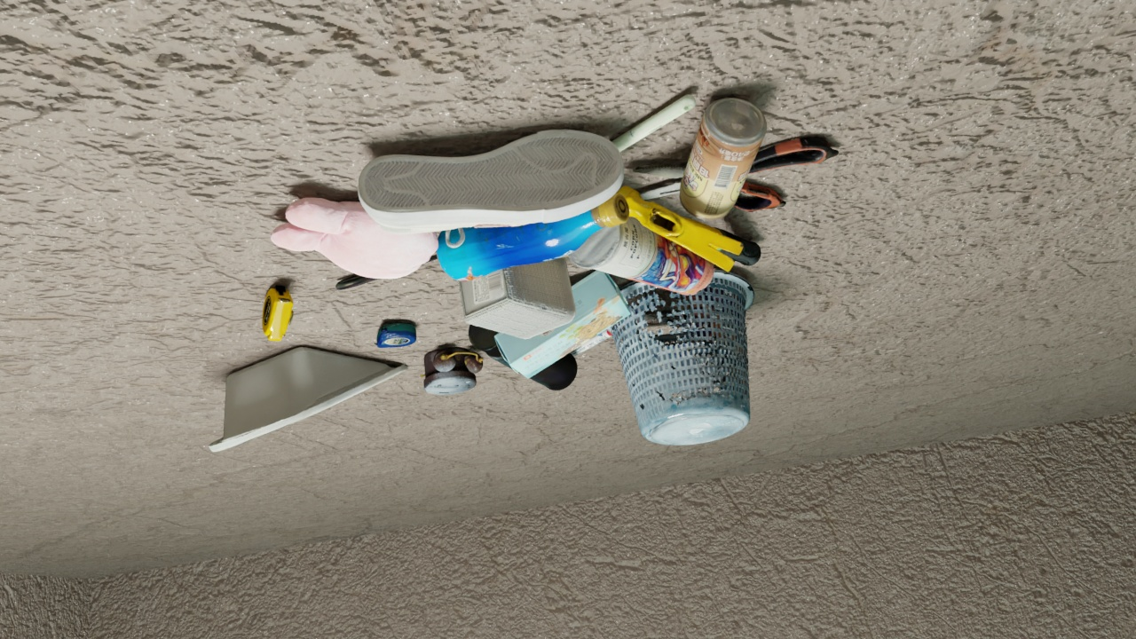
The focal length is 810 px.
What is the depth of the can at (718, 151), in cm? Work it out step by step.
Edges: (742, 99), (701, 219)
Real span parallel to the image plane ≈ 12.1 cm
Span in pixels = √((742 − 701)² + (219 − 99)²) = 127 px
Depth = focal length × real span ÷ span in pixels = 810 × 12.1 ÷ 127 = 77.2 cm
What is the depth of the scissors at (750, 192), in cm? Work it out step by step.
Edges: (644, 199), (826, 136)
Real span parallel to the image plane ≈ 20.5 cm
Span in pixels = √((826 − 644)² + (199 − 136)²) = 193 px
Depth = focal length × real span ÷ span in pixels = 810 × 20.5 ÷ 193 = 86.0 cm
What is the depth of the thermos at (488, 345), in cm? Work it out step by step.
Edges: (469, 340), (577, 372)
Real span parallel to the image plane ≈ 16.8 cm
Span in pixels = √((577 − 469)² + (372 − 340)²) = 113 px
Depth = focal length × real span ÷ span in pixels = 810 × 16.8 ÷ 113 = 120.4 cm
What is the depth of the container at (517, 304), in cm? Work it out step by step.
Edges: (463, 313), (572, 293)
Real span parallel to the image plane ≈ 13.0 cm
Span in pixels = √((572 − 463)² + (313 − 293)²) = 111 px
Depth = focal length × real span ÷ span in pixels = 810 × 13.0 ÷ 111 = 94.9 cm
